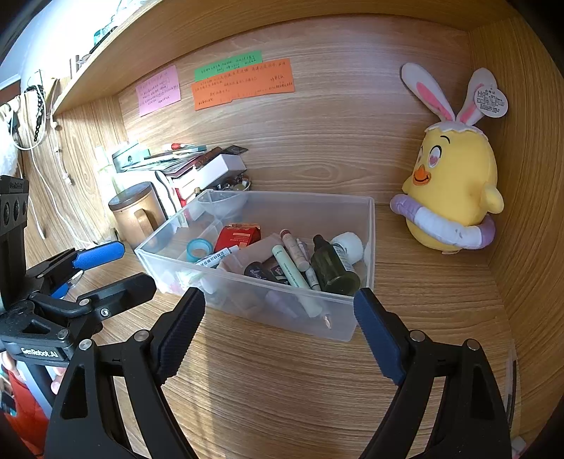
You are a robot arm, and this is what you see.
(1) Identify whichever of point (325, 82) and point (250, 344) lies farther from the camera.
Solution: point (325, 82)
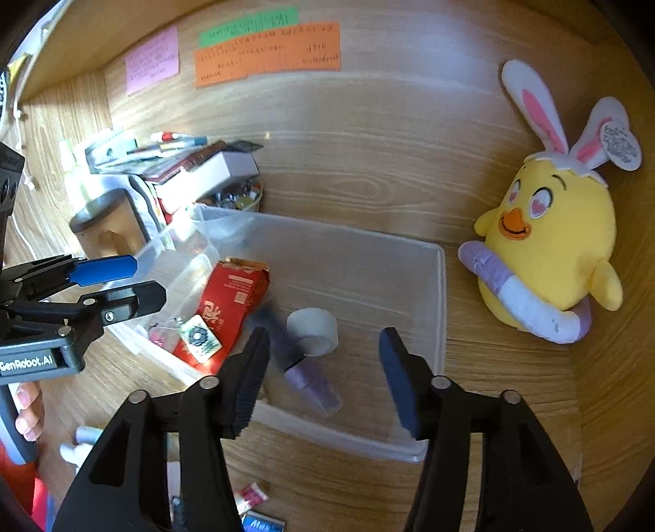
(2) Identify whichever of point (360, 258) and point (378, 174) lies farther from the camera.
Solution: point (378, 174)
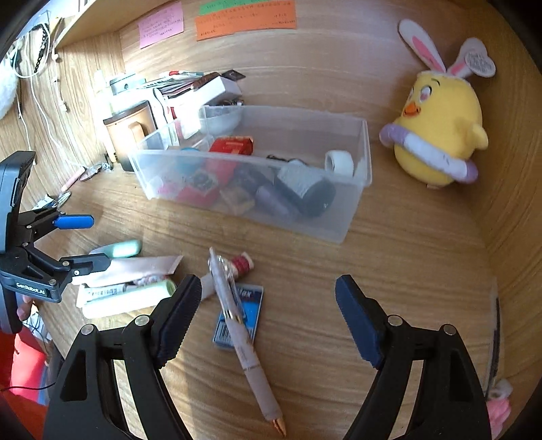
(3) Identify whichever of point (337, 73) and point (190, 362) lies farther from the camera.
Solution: point (337, 73)
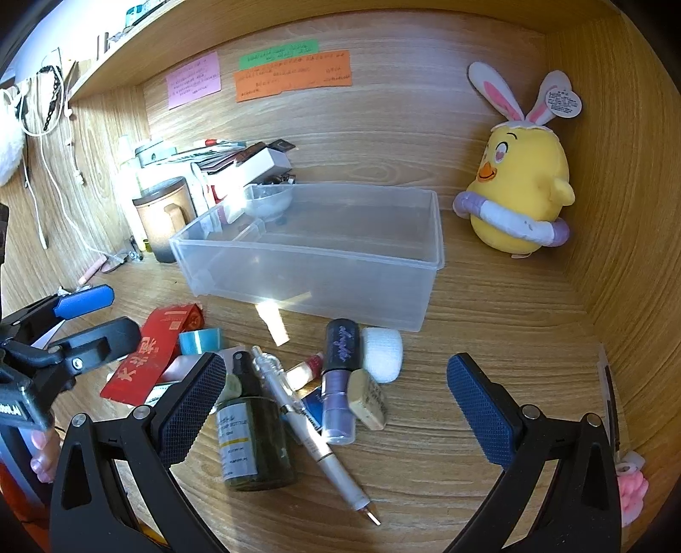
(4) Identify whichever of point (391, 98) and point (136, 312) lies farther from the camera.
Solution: point (391, 98)
